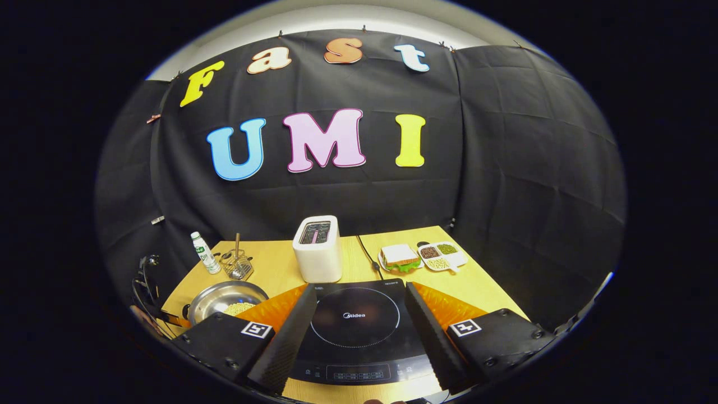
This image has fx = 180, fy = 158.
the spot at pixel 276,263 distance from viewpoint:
61.7 cm
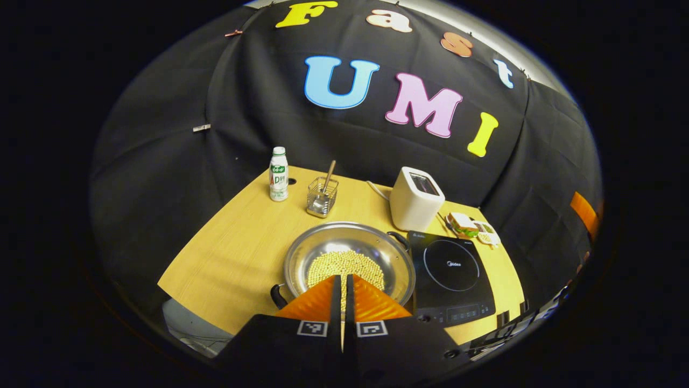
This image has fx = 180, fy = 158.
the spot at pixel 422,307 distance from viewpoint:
26.9 cm
